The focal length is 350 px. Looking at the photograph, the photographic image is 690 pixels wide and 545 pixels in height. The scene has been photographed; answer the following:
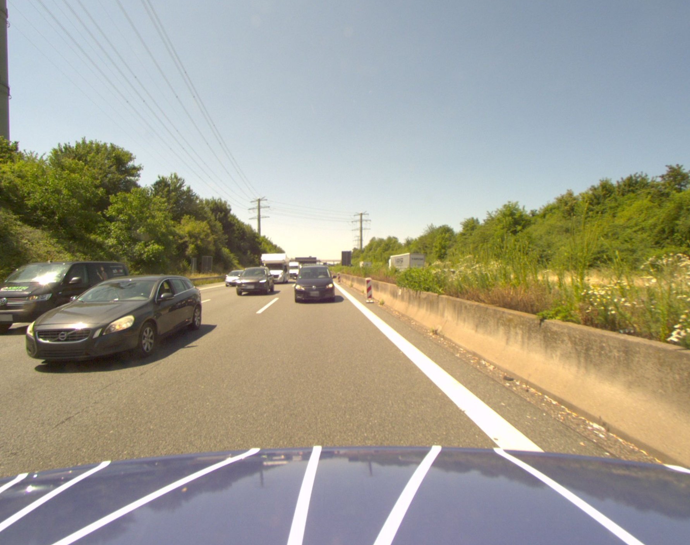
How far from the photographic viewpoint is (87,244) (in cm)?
2760

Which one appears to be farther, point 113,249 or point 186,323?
point 113,249

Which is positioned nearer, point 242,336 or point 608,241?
point 242,336

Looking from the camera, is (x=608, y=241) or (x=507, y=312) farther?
(x=608, y=241)

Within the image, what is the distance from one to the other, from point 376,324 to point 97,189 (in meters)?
30.4

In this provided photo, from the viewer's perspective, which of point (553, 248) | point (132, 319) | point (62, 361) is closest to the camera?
point (62, 361)

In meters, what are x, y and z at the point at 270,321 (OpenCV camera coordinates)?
(-2.36, 1.52, 10.68)

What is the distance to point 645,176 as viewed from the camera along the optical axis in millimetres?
36719

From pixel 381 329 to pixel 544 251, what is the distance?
37.5 m

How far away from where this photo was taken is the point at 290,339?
8190 millimetres

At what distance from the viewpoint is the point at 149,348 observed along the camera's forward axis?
610 cm

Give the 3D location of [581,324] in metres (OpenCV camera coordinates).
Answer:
(2.48, 0.55, 3.97)

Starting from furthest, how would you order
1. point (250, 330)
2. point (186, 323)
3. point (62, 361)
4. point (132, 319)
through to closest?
point (250, 330) > point (186, 323) > point (132, 319) > point (62, 361)

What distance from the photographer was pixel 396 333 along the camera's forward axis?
8652 millimetres

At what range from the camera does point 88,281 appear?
34.0ft

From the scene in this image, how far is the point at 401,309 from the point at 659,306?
768 centimetres

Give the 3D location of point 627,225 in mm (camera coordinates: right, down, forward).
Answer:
(23801, -4013, 32119)

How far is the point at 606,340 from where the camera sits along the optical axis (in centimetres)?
375

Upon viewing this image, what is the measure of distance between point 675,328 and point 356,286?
69.0ft

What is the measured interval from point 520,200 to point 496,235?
9227 millimetres

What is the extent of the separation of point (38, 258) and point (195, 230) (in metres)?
28.6

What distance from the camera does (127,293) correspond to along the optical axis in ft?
22.3

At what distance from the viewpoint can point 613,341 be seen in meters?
3.77
